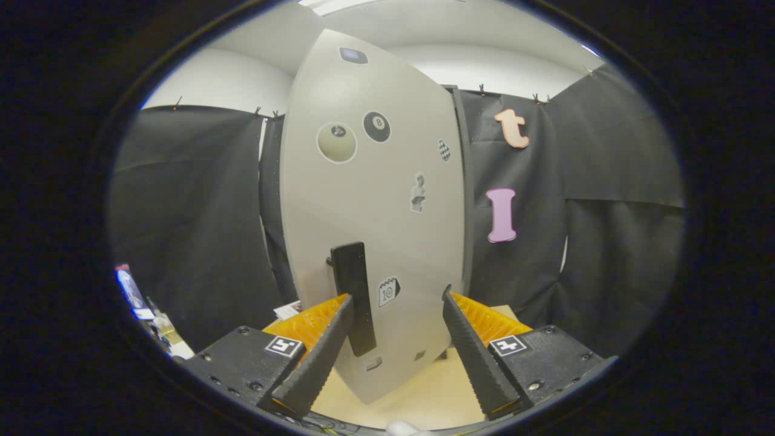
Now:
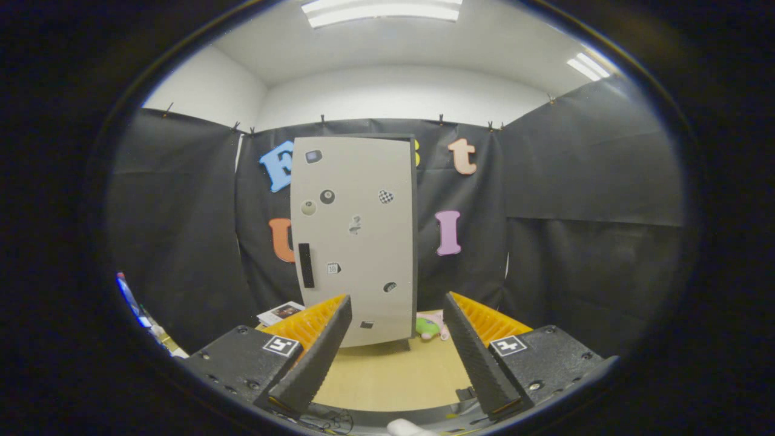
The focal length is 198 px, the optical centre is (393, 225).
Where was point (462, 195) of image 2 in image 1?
[516, 172]
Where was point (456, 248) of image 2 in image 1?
[511, 234]
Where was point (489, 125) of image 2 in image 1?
[534, 97]
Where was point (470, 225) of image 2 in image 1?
[526, 207]
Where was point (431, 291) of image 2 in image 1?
[479, 285]
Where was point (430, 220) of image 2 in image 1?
[481, 199]
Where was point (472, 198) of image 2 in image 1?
[527, 175]
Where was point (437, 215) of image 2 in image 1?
[489, 194]
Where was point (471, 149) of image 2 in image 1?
[520, 120]
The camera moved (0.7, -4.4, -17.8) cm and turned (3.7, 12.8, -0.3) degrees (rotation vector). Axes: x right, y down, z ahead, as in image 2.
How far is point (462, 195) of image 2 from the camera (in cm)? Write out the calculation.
Match in image 1: (516, 172)
Lens distortion: too large to triangulate
Estimated depth ≈ 119.2 cm
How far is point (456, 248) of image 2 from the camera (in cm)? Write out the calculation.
Match in image 1: (511, 234)
Lens distortion: too large to triangulate
Estimated depth ≈ 121.8 cm
